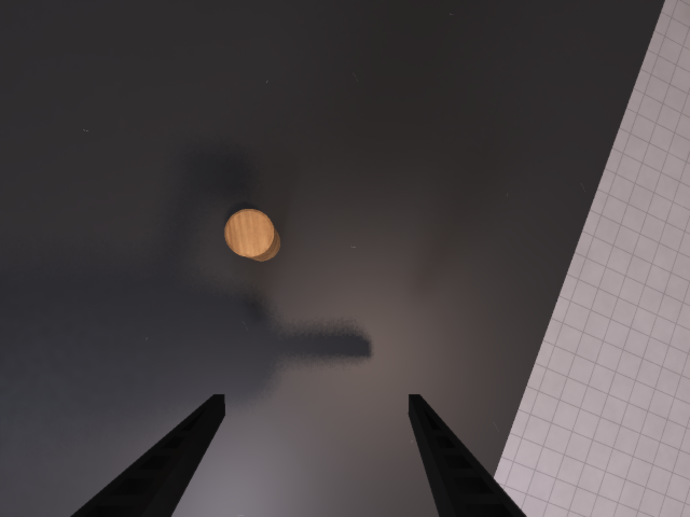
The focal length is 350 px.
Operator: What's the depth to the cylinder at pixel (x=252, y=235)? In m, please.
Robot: 0.146 m.
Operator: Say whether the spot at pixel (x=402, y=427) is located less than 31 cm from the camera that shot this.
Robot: Yes.
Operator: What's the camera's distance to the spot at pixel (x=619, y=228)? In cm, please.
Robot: 90.1 cm.
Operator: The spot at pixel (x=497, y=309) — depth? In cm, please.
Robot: 20.4 cm.
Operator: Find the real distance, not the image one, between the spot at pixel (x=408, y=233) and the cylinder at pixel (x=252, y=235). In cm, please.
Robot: 9.2 cm.
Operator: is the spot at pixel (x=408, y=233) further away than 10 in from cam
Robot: No.
